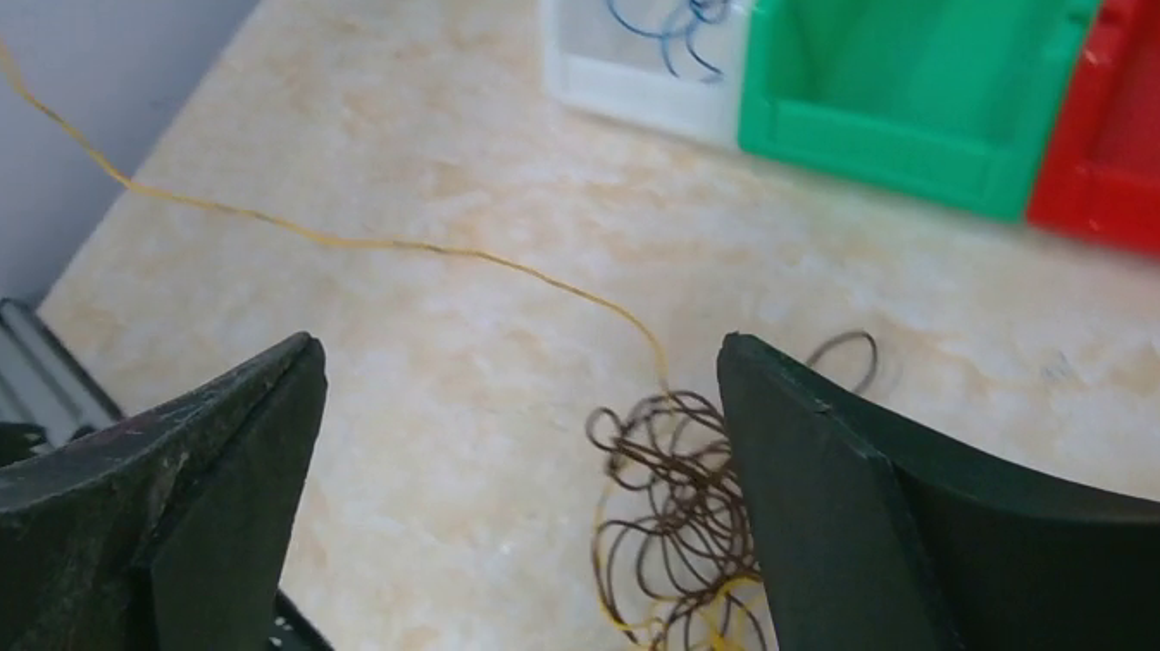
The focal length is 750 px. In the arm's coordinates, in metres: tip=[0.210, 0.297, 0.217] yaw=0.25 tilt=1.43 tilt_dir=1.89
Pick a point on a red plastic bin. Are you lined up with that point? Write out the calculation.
Red plastic bin: at (1155, 181)
Where the gripper would land if lowered vertically: (746, 525)
Offset right in the image: about 0.164 m
Offset up in the image: about 0.089 m
Image right, in the arm's axes = (cos(yaw), sin(yaw)) = (cos(0.25), sin(0.25)) = (0.969, 0.247)
Image up, in the arm's axes = (-sin(yaw), cos(yaw)) = (-0.247, 0.969)
Move = offset right * image right + offset up * image up = 0.164 * (0.969, 0.247) + 0.089 * (-0.247, 0.969) = (0.137, 0.127) m
Target = tip + move = (0.210, 0.297) + (0.137, 0.127) = (0.347, 0.424) m
Distance to move = sqrt(0.137^2 + 0.127^2) = 0.187 m
Lined up (within 0.02 m)? 0.187 >= 0.02, so no
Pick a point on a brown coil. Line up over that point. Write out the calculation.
Brown coil: at (683, 546)
Where the gripper would land if lowered vertically: (746, 525)
Offset right in the image: about -0.027 m
Offset up in the image: about -0.006 m
Image right, in the arm's axes = (cos(yaw), sin(yaw)) = (cos(0.25), sin(0.25)) = (0.969, 0.247)
Image up, in the arm's axes = (-sin(yaw), cos(yaw)) = (-0.247, 0.969)
Move = offset right * image right + offset up * image up = -0.027 * (0.969, 0.247) + (-0.006) * (-0.247, 0.969) = (-0.025, -0.012) m
Target = tip + move = (0.210, 0.297) + (-0.025, -0.012) = (0.185, 0.285) m
Distance to move = sqrt((-0.025)^2 + (-0.012)^2) = 0.028 m
Lined up to begin with (within 0.02 m)? 0.028 >= 0.02, so no
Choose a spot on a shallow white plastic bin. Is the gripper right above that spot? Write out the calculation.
Shallow white plastic bin: at (607, 74)
Where the gripper would land if lowered vertically: (746, 525)
Offset right in the image: about -0.031 m
Offset up in the image: about 0.217 m
Image right, in the arm's axes = (cos(yaw), sin(yaw)) = (cos(0.25), sin(0.25)) = (0.969, 0.247)
Image up, in the arm's axes = (-sin(yaw), cos(yaw)) = (-0.247, 0.969)
Move = offset right * image right + offset up * image up = -0.031 * (0.969, 0.247) + 0.217 * (-0.247, 0.969) = (-0.084, 0.203) m
Target = tip + move = (0.210, 0.297) + (-0.084, 0.203) = (0.126, 0.500) m
Distance to move = sqrt((-0.084)^2 + 0.203^2) = 0.220 m
Lined up (within 0.02 m)? 0.220 >= 0.02, so no
